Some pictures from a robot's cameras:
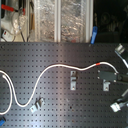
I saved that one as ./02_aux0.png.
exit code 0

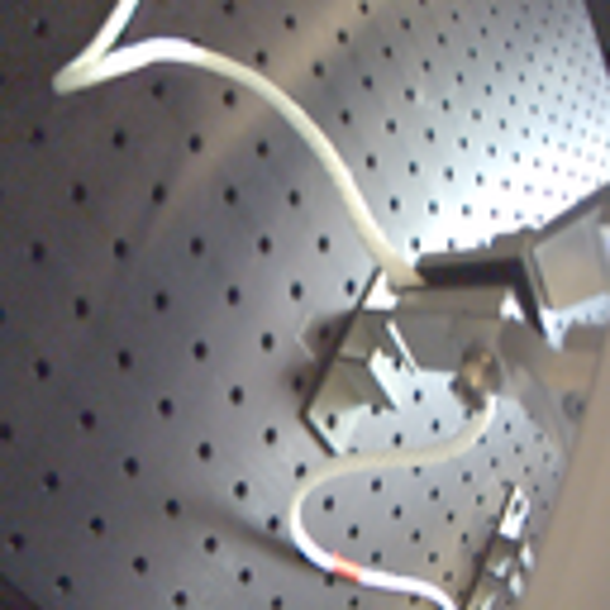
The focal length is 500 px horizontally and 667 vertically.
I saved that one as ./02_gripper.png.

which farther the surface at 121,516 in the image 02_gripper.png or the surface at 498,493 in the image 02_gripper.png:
the surface at 498,493 in the image 02_gripper.png
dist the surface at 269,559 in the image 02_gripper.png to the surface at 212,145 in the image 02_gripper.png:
155mm
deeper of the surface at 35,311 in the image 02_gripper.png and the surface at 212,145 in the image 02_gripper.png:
the surface at 212,145 in the image 02_gripper.png
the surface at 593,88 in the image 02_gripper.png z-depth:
461mm
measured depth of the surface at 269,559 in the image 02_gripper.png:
243mm
